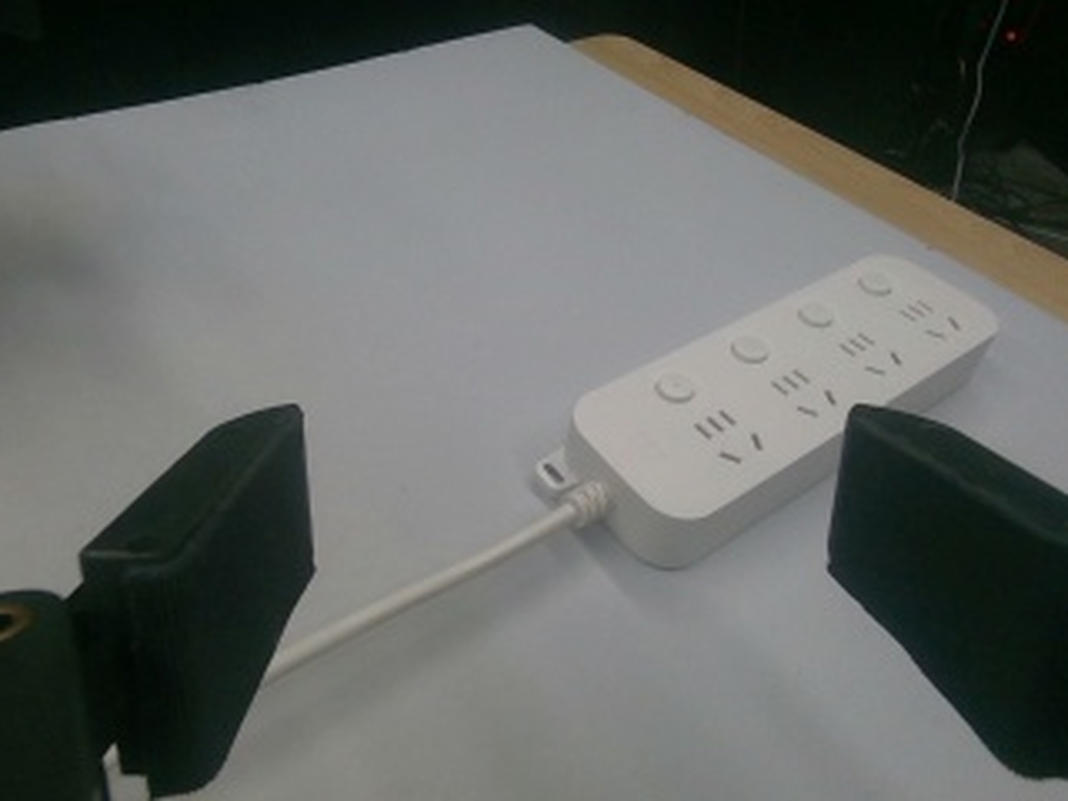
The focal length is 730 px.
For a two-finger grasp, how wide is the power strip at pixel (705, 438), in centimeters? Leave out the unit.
7

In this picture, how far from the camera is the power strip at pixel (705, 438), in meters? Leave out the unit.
0.27

